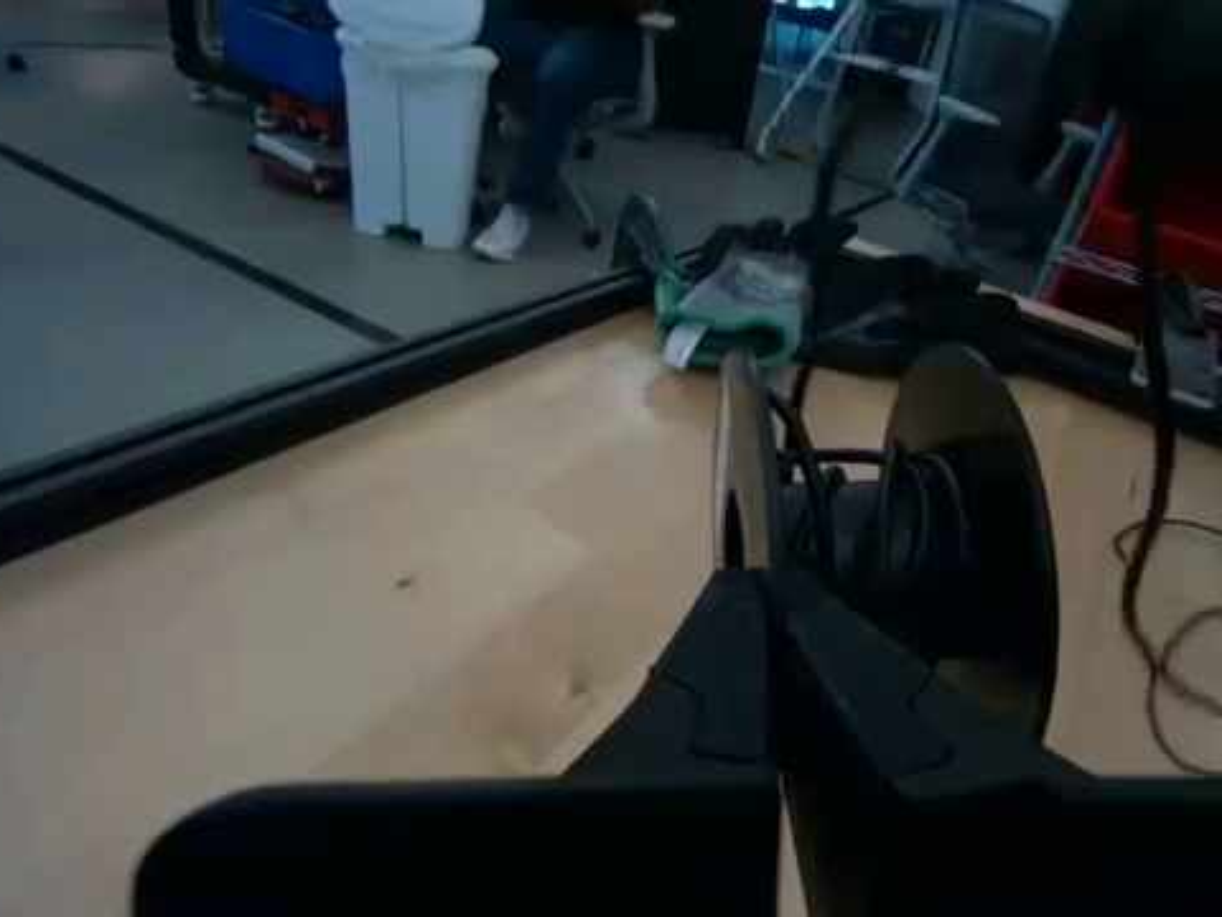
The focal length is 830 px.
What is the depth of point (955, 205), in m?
2.839
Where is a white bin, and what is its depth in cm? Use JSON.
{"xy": [416, 92], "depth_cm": 243.4}
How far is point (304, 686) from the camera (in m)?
0.229
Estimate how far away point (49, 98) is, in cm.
326.2
